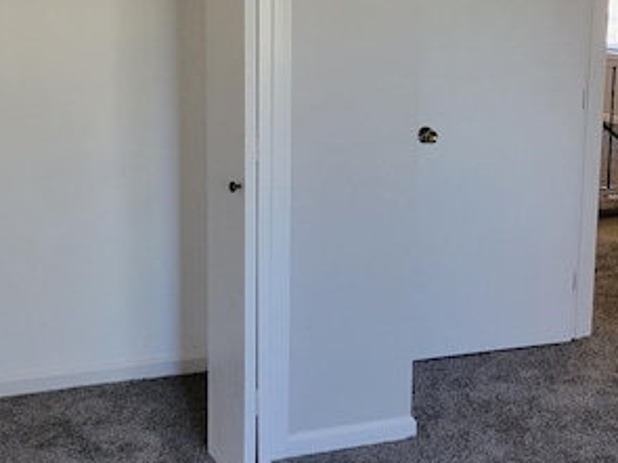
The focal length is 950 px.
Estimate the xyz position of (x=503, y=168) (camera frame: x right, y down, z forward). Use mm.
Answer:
(808, -263, 3933)

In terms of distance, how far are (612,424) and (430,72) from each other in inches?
57.7

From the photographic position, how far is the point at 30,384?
3677 millimetres

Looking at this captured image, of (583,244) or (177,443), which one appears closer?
(177,443)

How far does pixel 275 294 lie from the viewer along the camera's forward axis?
306 centimetres

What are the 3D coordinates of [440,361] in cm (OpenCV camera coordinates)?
(55, 53, 401)

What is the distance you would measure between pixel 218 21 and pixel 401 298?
44.8 inches

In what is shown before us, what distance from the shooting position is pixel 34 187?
3536 mm

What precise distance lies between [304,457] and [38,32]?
176 centimetres

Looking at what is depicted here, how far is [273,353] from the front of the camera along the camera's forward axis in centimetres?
307

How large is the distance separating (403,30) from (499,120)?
3.19 ft

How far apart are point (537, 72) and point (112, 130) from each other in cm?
174

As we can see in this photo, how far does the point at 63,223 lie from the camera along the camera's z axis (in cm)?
361

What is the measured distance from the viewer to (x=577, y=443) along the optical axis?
3333mm

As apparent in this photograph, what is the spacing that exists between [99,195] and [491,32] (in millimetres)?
1678

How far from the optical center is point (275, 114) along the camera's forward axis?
9.51 feet

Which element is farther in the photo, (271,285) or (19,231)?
(19,231)

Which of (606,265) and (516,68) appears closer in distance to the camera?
(516,68)

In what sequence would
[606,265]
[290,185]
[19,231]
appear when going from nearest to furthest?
[290,185], [19,231], [606,265]

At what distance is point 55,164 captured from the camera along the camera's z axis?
3536 mm

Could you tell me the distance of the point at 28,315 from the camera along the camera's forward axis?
12.0 ft

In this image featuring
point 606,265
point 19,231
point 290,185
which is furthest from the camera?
point 606,265

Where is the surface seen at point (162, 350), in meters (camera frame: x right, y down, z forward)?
(-0.58, 0.47, 3.85)
